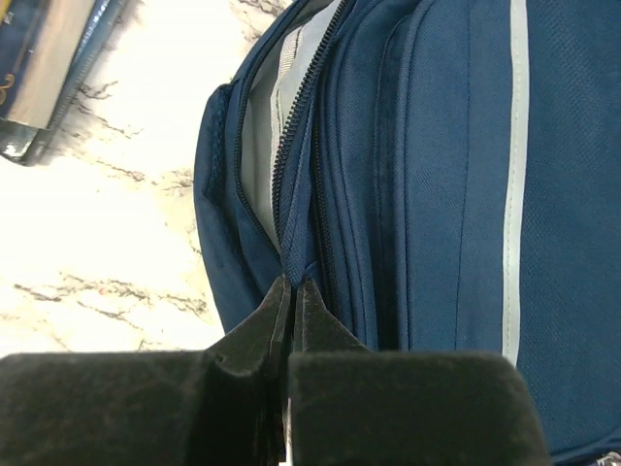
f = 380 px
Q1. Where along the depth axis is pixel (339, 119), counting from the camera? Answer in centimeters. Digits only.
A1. 17.0

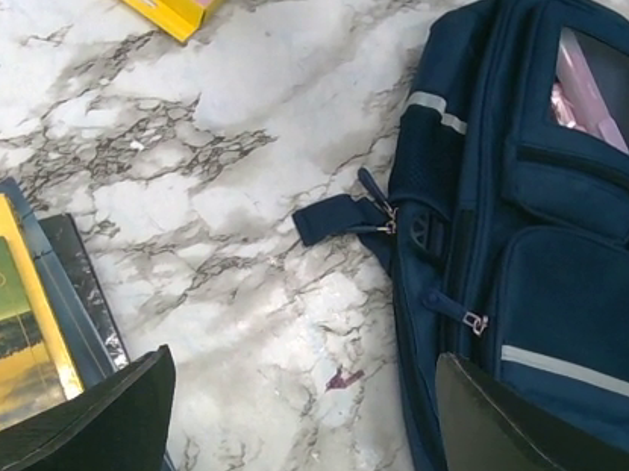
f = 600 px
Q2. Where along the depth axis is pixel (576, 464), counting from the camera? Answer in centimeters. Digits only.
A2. 7.6

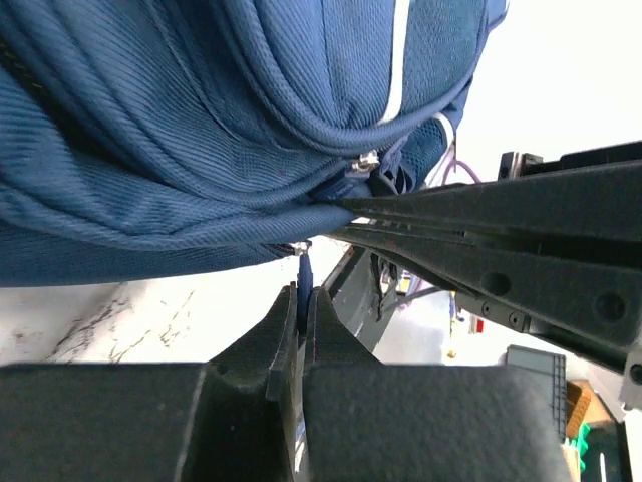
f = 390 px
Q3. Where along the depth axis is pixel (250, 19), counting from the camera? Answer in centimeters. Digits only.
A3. 7.6

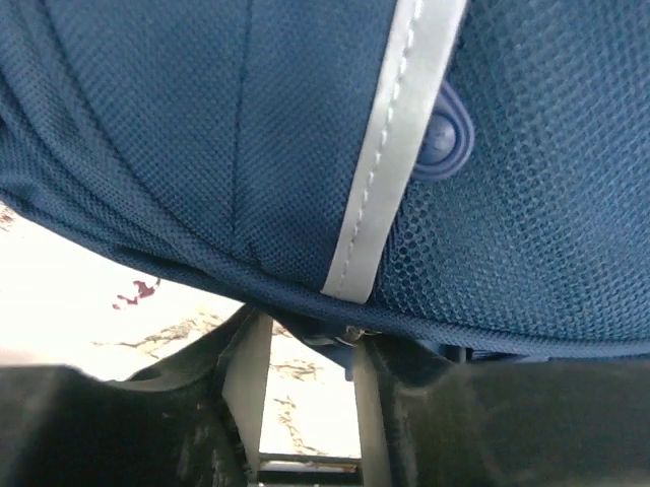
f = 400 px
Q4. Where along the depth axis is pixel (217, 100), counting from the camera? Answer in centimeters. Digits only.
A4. 7.6

